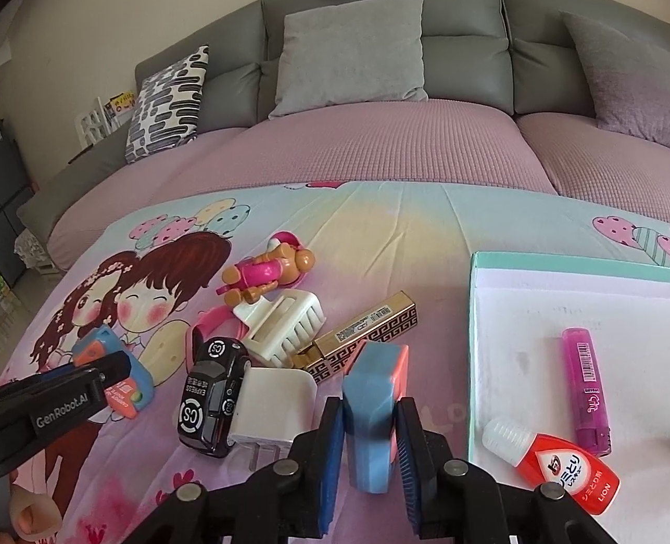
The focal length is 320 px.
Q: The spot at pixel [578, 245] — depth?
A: 9 in or so.
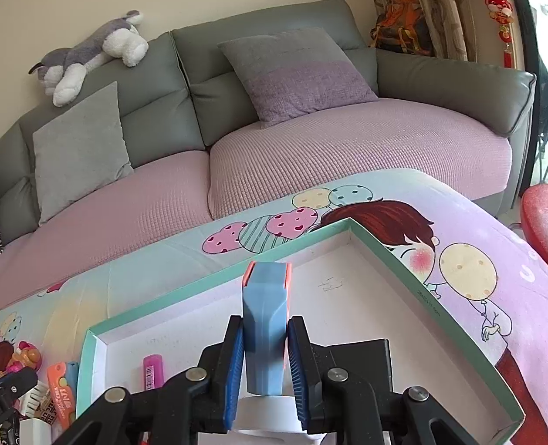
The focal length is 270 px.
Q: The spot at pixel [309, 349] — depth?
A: 3 in or so.
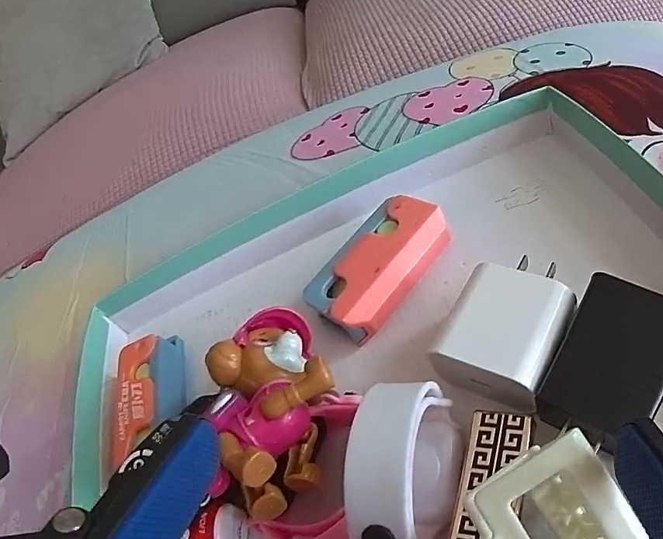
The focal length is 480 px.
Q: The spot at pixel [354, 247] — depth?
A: 9 in or so.
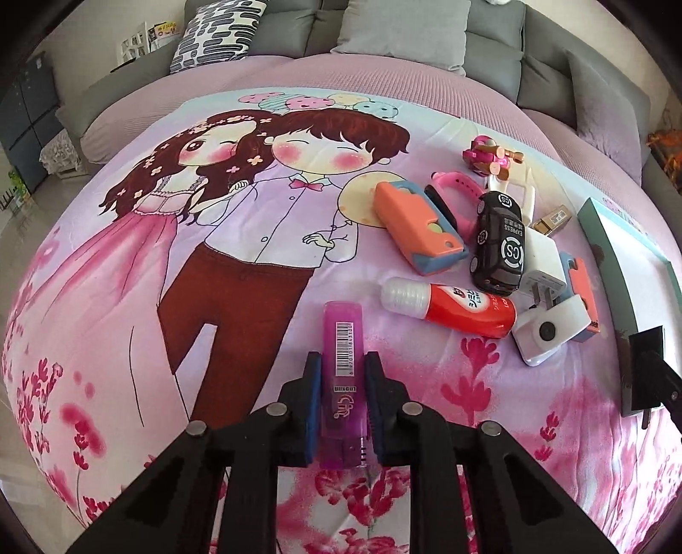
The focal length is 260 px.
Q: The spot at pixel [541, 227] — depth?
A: 7 in or so.
